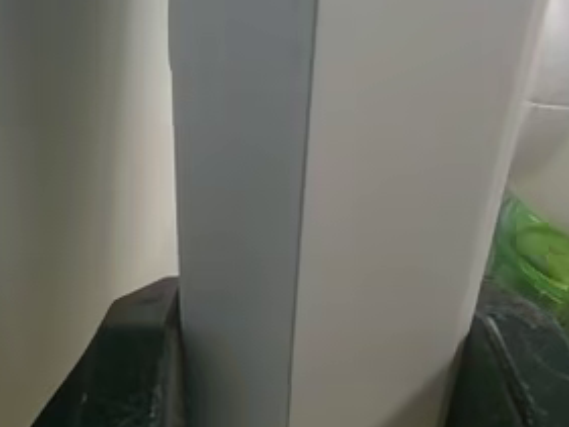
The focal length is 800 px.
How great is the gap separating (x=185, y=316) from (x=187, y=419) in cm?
1.2

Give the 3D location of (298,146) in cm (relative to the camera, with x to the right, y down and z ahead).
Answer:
(0.1, -0.6, 6.6)

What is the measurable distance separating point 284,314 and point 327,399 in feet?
0.04

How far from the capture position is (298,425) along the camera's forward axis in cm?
7.9

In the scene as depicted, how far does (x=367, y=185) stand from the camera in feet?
0.22

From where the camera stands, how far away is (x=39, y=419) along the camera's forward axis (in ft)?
0.22

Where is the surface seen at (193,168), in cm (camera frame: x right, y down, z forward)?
(-0.8, -0.4, 6.8)

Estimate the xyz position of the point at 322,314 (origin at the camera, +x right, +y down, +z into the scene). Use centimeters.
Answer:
(0.3, 0.9, 7.3)

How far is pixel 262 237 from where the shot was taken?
0.229 feet

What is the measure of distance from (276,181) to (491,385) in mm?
26

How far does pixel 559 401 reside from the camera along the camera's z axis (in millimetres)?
67

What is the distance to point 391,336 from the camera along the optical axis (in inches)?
2.91

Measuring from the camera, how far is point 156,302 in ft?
0.27

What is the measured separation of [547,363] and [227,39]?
0.129 feet

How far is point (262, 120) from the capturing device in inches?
2.57

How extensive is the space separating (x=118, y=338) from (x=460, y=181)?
34 mm

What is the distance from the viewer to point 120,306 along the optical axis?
0.269 ft
